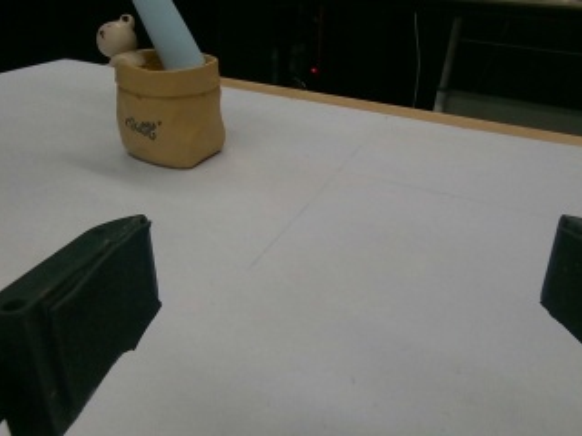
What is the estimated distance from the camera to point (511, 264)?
22.2cm

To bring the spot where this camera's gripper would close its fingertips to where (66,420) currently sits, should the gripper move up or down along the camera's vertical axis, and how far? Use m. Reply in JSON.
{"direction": "down", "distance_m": 0.024}

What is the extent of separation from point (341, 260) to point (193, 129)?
0.531 feet

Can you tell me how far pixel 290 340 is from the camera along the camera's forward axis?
0.594 ft

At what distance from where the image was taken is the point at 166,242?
24.3 centimetres

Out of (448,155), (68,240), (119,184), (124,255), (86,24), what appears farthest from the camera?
(86,24)

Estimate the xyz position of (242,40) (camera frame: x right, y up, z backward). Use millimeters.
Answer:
(-186, 693, -1552)

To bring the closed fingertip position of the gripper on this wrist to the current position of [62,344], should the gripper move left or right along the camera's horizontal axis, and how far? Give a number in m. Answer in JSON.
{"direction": "left", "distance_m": 0.051}

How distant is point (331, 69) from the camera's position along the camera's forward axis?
1.906m

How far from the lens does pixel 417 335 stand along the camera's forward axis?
182 millimetres

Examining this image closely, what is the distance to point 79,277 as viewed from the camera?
6.7 cm

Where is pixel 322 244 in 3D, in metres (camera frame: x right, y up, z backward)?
(0.020, -0.016, -0.240)

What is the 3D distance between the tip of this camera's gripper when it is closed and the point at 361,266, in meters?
0.116

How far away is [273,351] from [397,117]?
33.1 centimetres

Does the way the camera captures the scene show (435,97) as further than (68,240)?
Yes

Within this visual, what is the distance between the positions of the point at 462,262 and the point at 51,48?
1.470 meters

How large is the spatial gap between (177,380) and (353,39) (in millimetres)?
1853

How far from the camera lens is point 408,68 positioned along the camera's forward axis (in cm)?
165.0

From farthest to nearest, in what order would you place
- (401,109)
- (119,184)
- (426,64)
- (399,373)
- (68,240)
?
(426,64) > (401,109) > (119,184) > (68,240) > (399,373)

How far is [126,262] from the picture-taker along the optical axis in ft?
0.263

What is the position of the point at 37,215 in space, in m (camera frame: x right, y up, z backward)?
(-0.166, 0.002, -0.268)

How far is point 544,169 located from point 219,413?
317 mm

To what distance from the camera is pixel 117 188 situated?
0.299 m

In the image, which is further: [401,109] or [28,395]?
[401,109]

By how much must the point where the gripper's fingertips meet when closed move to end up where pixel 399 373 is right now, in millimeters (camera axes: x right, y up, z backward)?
(30, -58, -54)

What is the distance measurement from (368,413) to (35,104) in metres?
0.478

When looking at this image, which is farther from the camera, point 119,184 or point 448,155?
point 448,155
